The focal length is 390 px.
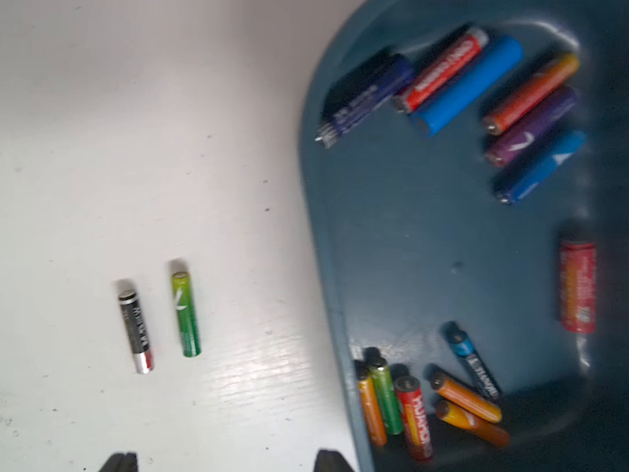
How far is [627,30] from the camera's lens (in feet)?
0.631

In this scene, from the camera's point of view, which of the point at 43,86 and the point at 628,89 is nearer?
the point at 43,86

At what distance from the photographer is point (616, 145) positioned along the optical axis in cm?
21.3

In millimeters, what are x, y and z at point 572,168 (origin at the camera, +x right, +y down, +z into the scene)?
(124, -31, 228)

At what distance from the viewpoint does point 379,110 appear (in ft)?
0.648

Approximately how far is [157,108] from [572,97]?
0.192 meters

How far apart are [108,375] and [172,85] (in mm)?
149

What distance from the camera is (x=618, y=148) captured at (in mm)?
213

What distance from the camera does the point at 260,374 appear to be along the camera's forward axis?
21.7 cm

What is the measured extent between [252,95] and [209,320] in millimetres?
111

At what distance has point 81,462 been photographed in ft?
0.666

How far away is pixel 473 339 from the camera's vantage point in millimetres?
239

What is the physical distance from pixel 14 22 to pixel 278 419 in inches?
9.20

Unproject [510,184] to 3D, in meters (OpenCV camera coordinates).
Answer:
(0.091, -0.023, 0.216)

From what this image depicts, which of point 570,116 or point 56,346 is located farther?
point 570,116

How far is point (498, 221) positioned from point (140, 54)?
0.194m

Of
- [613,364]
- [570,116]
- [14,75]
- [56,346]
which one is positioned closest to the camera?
[14,75]

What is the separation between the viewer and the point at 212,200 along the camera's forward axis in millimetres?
190

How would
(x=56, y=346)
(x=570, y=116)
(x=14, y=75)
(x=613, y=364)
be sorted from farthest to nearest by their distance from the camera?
(x=613, y=364) → (x=570, y=116) → (x=56, y=346) → (x=14, y=75)

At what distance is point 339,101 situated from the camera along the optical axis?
19.1 cm

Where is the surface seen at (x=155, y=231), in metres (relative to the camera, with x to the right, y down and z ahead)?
(-0.082, -0.002, 0.186)

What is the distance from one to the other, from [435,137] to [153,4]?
14.4 cm

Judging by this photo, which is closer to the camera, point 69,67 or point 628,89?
point 69,67
